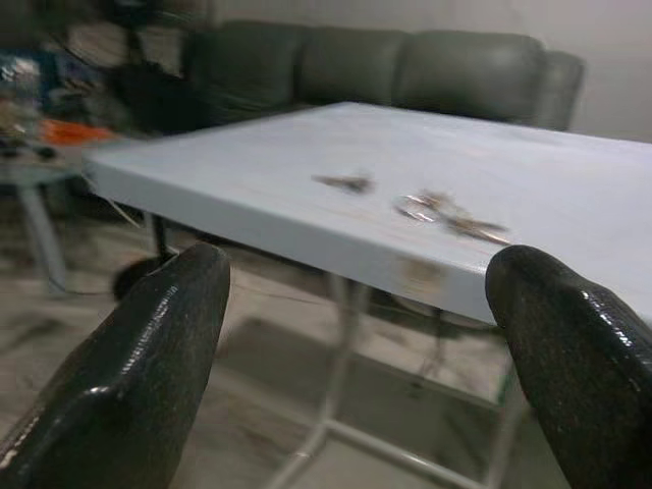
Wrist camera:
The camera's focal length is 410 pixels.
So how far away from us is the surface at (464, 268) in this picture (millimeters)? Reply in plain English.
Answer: The camera's distance to the surface at (464, 268) comes out to 299 mm.
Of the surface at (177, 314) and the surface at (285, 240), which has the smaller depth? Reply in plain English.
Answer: Of the surface at (177, 314) and the surface at (285, 240), the shallower in depth is the surface at (177, 314).
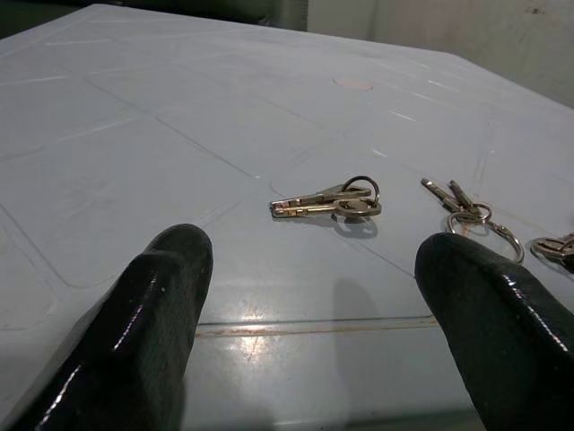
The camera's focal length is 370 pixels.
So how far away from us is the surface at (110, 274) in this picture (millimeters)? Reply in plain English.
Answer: The camera's distance to the surface at (110, 274) comes out to 136 mm.
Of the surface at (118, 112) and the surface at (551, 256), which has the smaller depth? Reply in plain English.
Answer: Of the surface at (118, 112) and the surface at (551, 256), the shallower in depth is the surface at (551, 256).
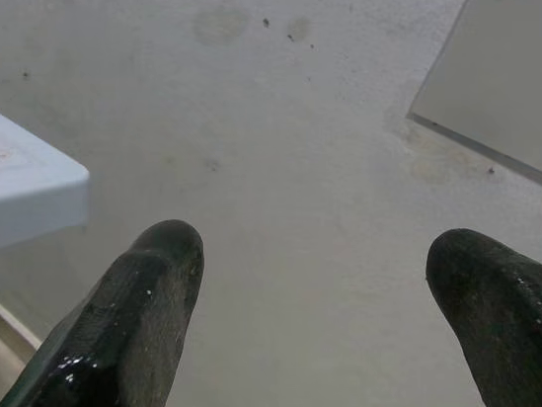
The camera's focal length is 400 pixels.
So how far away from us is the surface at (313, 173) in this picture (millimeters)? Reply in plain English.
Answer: The camera's distance to the surface at (313, 173) comes out to 447 mm.
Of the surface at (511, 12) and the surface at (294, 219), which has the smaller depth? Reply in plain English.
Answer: Of the surface at (511, 12) and the surface at (294, 219), the shallower in depth is the surface at (511, 12).
